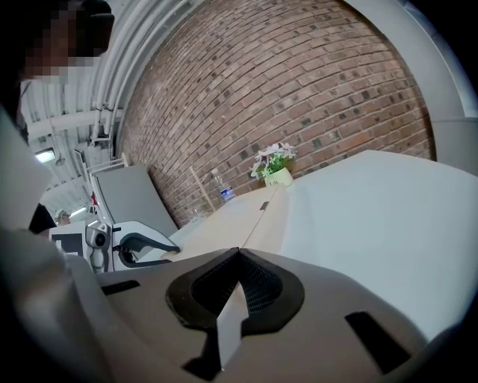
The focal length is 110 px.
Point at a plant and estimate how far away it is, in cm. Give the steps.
Location: (278, 155)
Endpoints: (266, 149), (276, 171)
Size in pixels = √((276 - 266)² + (171 - 149)²) = 24 px
Physical size ≈ 10.1 cm
Depth = focal length × physical size / size in pixels = 110 × 10.1 / 24 = 46.3 cm
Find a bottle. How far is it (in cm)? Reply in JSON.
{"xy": [222, 185], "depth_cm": 55.0}
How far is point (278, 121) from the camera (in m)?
0.474
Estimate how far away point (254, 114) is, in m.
0.504
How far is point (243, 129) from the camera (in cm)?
55.4
